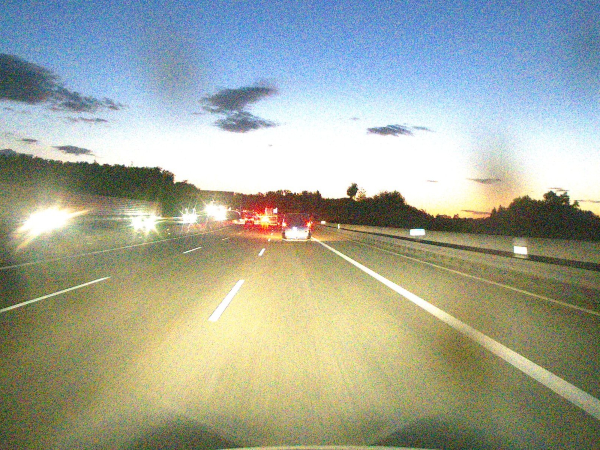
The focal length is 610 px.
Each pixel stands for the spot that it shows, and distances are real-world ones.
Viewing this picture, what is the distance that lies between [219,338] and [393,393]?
3.08 metres

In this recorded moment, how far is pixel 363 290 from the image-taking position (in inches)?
549

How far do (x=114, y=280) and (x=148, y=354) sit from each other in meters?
8.55

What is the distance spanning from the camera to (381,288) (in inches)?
571

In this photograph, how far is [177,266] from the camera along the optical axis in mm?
19898

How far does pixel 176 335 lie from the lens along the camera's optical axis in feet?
26.7

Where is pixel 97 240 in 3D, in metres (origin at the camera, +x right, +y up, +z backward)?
(-10.27, -0.74, -30.77)

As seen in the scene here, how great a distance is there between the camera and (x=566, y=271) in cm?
1320

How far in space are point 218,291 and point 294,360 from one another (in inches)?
253

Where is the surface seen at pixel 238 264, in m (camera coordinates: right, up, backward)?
(-2.17, -1.32, -21.39)

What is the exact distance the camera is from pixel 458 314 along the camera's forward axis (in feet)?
34.0

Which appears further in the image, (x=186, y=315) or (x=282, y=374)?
(x=186, y=315)

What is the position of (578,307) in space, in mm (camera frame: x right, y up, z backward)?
(5236, -1479, -11370)

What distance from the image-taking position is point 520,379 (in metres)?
6.07

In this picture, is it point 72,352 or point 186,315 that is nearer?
point 72,352

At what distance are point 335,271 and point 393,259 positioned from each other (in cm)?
734

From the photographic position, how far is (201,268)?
748 inches

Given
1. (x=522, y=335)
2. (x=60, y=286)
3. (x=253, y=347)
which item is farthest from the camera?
(x=60, y=286)

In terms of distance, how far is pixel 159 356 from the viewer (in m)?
6.87

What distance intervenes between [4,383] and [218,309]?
4958 millimetres

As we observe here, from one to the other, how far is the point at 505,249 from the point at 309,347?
47.5 ft

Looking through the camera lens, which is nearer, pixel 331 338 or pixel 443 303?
pixel 331 338

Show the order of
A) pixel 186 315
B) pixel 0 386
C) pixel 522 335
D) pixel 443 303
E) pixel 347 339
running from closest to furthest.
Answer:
pixel 0 386 → pixel 347 339 → pixel 522 335 → pixel 186 315 → pixel 443 303
